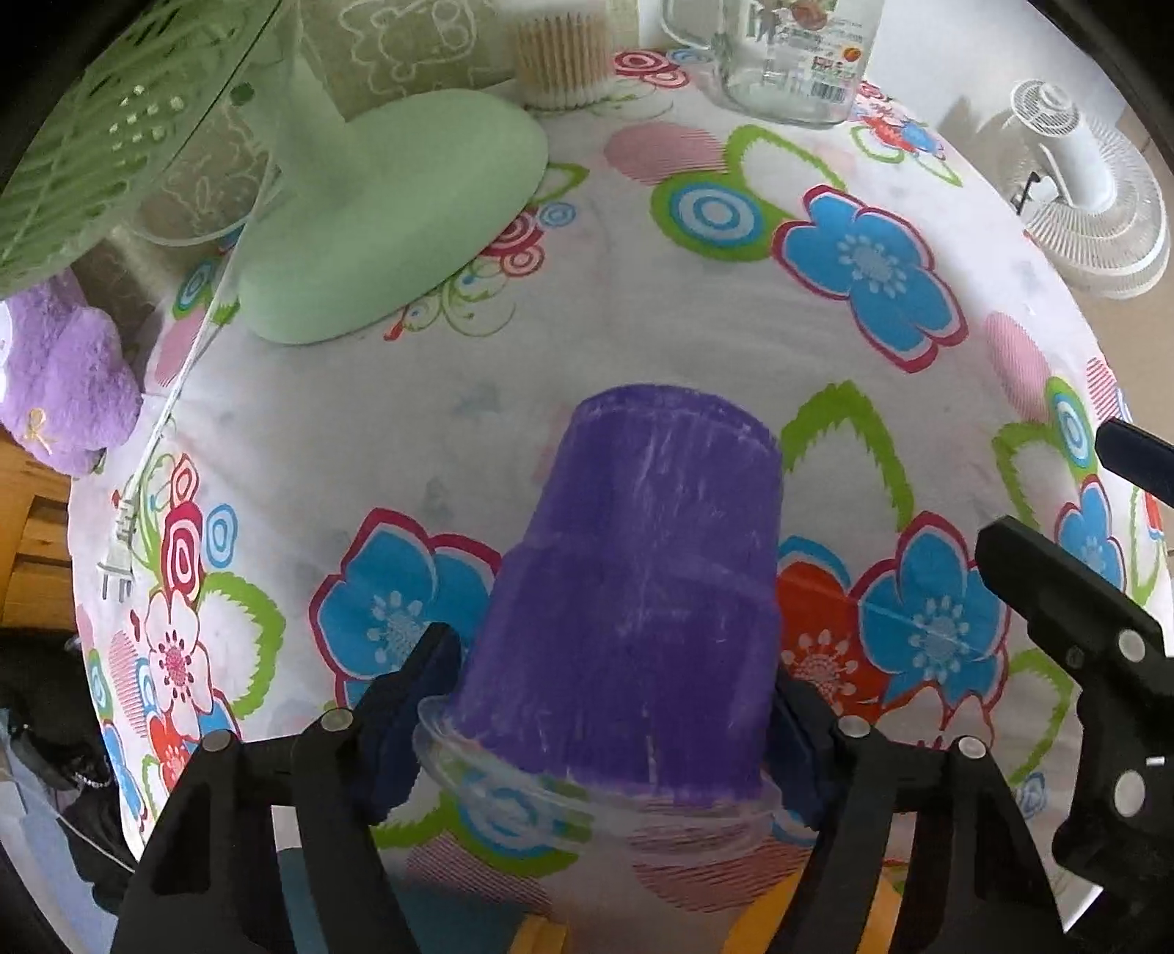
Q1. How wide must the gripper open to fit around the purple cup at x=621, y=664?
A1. 52 mm

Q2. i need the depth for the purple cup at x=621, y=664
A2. 63 mm

